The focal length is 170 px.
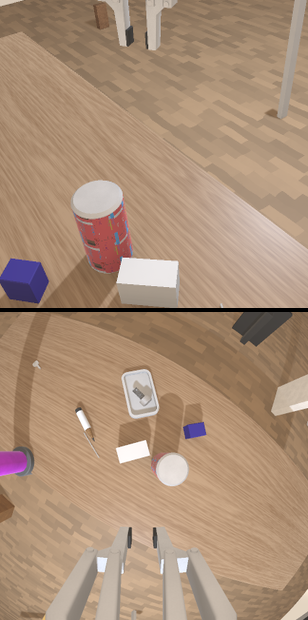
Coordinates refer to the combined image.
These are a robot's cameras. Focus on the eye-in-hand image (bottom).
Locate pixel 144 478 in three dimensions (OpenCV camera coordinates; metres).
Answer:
(-0.026, 0.033, 0.445)

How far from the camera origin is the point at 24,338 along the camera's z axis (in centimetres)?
35.7

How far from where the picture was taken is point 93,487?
1.417 ft

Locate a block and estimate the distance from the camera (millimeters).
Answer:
(132, 451), 389 millimeters

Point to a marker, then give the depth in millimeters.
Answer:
(84, 422), 398 millimeters

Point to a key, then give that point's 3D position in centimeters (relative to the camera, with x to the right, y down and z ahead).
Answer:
[36,364], at (-36.7, -32.2, 37.6)

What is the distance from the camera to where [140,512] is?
17.77 inches

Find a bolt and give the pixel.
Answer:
[143, 398]

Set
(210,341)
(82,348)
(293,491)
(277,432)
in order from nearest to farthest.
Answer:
(82,348) < (293,491) < (210,341) < (277,432)

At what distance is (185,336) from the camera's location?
1.231 m

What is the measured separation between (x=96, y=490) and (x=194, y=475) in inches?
10.63

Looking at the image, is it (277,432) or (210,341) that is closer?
(210,341)

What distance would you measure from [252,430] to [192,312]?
5.358ft

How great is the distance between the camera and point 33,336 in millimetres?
363

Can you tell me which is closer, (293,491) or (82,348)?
(82,348)

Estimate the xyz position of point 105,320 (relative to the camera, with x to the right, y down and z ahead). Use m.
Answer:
(-0.418, -1.377, 1.134)

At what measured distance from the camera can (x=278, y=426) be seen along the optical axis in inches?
55.13

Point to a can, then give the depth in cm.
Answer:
[170, 468], 32.5 cm

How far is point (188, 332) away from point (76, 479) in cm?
161.4

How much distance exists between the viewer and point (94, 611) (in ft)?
4.474

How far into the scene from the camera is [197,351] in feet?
4.112

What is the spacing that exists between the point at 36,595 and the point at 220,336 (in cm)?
357.6
